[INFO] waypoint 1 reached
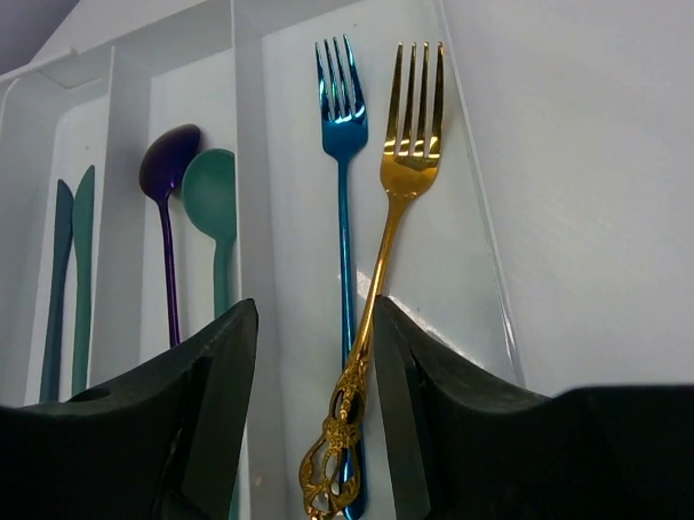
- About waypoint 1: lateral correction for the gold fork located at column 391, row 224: Right
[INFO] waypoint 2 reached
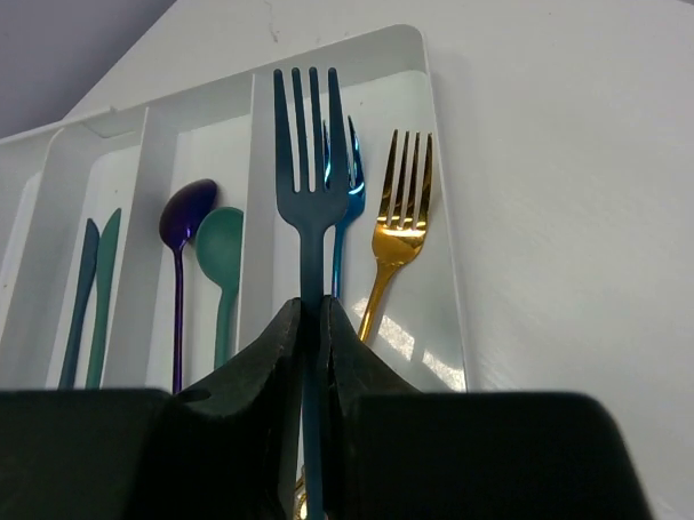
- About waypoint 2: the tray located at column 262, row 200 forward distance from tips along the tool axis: 10.4 cm
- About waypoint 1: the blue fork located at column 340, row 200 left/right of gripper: Right
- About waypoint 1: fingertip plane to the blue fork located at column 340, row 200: 7.2 cm
